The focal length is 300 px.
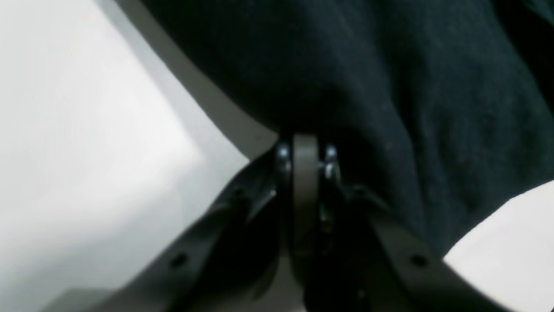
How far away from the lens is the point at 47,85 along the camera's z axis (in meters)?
0.097

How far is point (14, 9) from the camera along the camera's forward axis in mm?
95

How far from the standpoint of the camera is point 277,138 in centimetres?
10.9

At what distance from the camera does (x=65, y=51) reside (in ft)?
0.324

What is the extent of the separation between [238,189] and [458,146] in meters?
0.103

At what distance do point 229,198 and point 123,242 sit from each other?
1.70 inches

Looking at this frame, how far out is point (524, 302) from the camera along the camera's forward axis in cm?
15.9

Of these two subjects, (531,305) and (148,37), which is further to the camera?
(531,305)

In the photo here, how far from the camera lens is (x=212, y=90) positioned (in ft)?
0.362

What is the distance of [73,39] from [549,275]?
25.8 centimetres

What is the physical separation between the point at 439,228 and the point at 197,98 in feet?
0.366

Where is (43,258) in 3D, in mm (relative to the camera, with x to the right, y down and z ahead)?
(-69, 30, 96)

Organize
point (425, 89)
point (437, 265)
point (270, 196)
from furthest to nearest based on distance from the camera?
point (425, 89), point (270, 196), point (437, 265)

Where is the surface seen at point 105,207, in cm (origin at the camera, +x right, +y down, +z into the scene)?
(-5.4, 1.6, 10.1)

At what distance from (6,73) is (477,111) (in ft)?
0.584

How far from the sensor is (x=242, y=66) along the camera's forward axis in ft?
0.337

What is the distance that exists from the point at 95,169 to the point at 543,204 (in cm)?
23.0

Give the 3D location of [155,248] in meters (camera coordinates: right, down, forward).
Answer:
(-0.040, 0.031, 0.105)

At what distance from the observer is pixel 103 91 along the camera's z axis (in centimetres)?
10.1

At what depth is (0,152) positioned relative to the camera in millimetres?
93

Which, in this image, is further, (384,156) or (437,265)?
(384,156)

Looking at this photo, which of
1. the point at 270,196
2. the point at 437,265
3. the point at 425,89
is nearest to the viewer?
the point at 437,265

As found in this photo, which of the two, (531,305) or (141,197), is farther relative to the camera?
(531,305)
